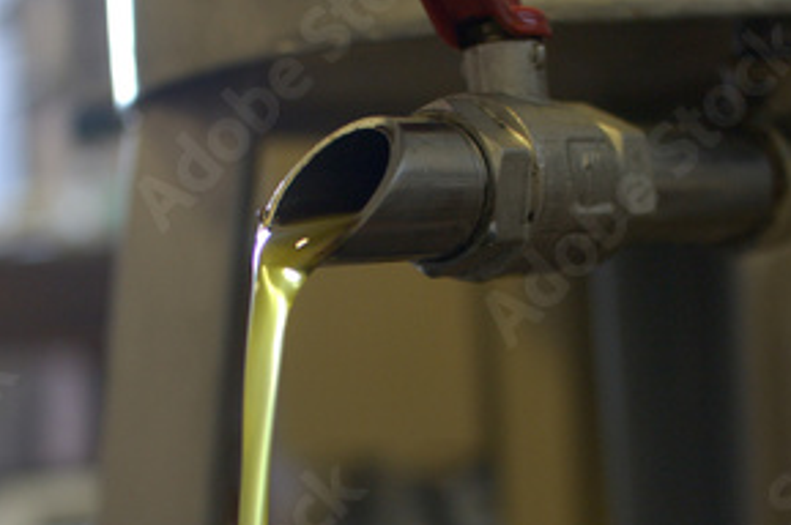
**Can you tell how far the metal pipe seen at [390, 190] is from the camera?
[A] 116.3 centimetres [B] 39.8 centimetres [C] 198.7 centimetres [D] 68.0 centimetres**
D

**What's the distance to the olive oil stream seen at [255, 474] from the camera position?
[A] 125.6 centimetres [B] 72.8 centimetres**
B

**Now determine: the spot at [488, 118] or the metal support bar seen at [173, 384], which is farther from the camera?
[A] the metal support bar seen at [173, 384] [B] the spot at [488, 118]**
A

**Given 45 centimetres, is the spot at [712, 378] nearer the camera than that?
[A] Yes [B] No**
B

**In the actual world, the metal support bar seen at [173, 384] is how far from the olive oil stream seen at [255, 474]?
[A] 26.2 centimetres [B] 43.6 centimetres [C] 72.6 centimetres**
A

